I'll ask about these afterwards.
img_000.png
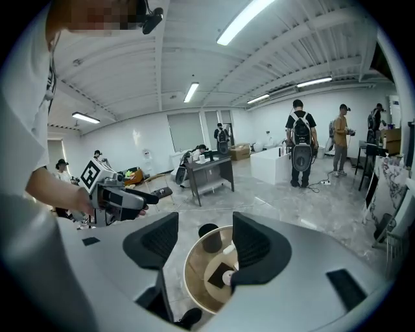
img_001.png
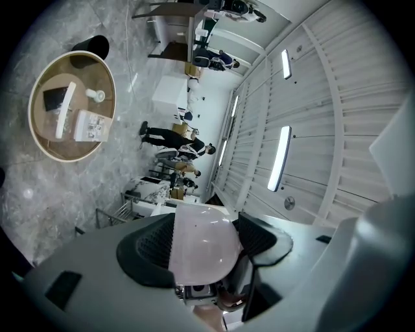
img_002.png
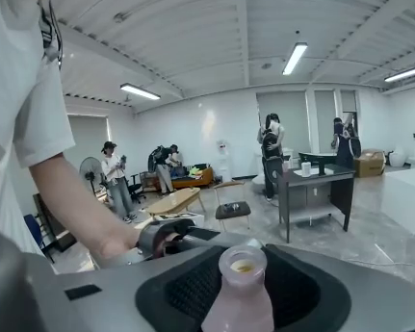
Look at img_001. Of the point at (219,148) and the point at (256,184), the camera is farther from the point at (219,148).
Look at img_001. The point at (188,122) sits 4.8 m from the camera.
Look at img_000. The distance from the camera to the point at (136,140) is 3.6 m.
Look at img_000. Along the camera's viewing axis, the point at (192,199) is 2.0 m out.
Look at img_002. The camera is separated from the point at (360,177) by 2.3 m.
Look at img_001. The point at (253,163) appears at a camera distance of 2.6 m.
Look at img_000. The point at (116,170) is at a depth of 3.3 m.
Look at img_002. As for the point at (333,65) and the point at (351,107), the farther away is the point at (351,107).
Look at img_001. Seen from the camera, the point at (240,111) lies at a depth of 4.1 m.
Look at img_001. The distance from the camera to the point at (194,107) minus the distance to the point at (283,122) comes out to 2.9 m.
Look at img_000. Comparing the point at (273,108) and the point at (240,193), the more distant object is the point at (273,108).
